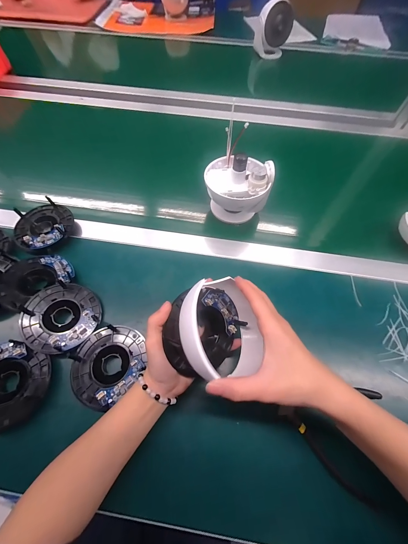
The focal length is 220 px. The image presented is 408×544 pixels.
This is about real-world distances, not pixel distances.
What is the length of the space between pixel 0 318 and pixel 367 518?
0.530 metres

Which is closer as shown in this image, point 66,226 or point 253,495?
point 253,495

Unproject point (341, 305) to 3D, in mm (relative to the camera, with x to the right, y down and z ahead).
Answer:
(226, 56, 366)

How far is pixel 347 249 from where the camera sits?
1.049 m

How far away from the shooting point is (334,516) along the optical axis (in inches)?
9.51

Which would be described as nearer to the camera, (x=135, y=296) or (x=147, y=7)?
(x=135, y=296)

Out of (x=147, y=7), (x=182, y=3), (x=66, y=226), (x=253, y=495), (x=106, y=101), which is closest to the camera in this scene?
(x=253, y=495)

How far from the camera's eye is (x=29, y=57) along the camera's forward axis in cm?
104.8

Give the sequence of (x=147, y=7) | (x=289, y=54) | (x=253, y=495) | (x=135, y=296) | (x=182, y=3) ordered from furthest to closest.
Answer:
(x=147, y=7) > (x=182, y=3) > (x=289, y=54) > (x=135, y=296) > (x=253, y=495)

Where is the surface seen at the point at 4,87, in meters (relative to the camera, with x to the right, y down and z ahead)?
(-0.619, -0.573, 0.691)

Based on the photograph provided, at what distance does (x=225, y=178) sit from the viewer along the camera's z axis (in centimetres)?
40.8

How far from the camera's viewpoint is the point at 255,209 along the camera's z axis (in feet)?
1.472

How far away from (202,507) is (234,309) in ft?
0.740

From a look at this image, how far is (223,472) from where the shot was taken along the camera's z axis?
10.62 inches

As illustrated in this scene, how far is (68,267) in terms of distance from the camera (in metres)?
0.370

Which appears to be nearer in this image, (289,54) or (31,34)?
(289,54)

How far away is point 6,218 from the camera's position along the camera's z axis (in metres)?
0.463

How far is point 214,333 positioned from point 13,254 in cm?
36.5

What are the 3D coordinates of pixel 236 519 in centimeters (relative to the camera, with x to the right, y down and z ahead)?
(3.7, 27.9, 25.0)

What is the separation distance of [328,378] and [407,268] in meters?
0.353

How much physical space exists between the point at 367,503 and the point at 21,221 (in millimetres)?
651

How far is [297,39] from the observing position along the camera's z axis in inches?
33.39

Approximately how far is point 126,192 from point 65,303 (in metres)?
0.896
